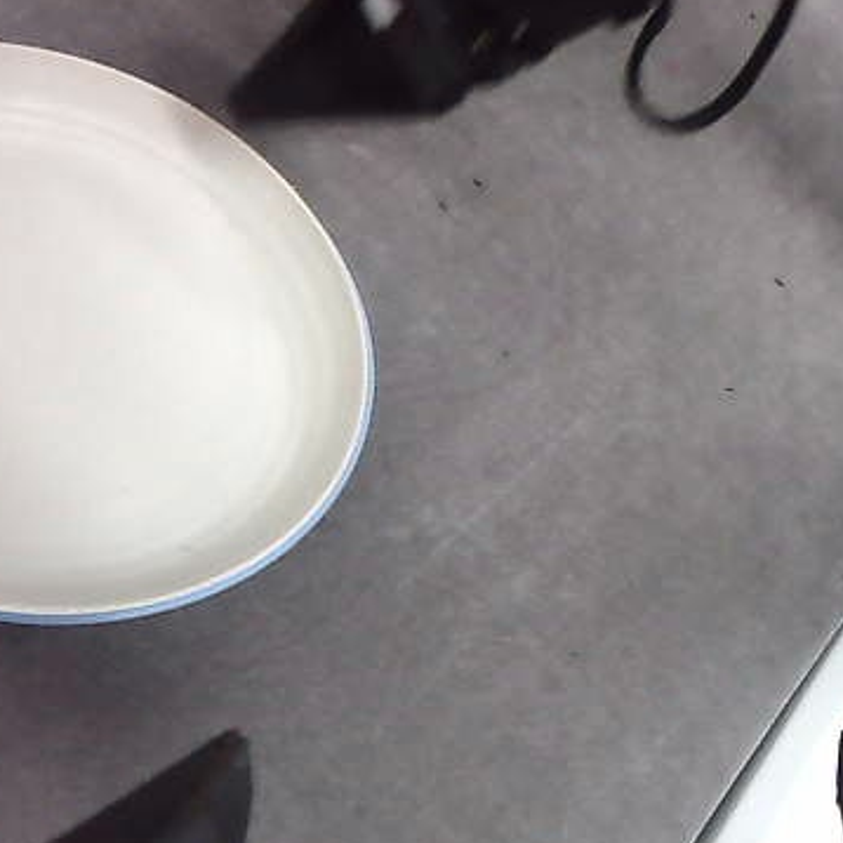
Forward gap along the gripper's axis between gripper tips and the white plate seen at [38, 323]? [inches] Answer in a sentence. The fingertips would draw even with the white plate seen at [38, 323] after a forward move of 9.0 inches.
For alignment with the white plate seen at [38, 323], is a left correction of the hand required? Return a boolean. true
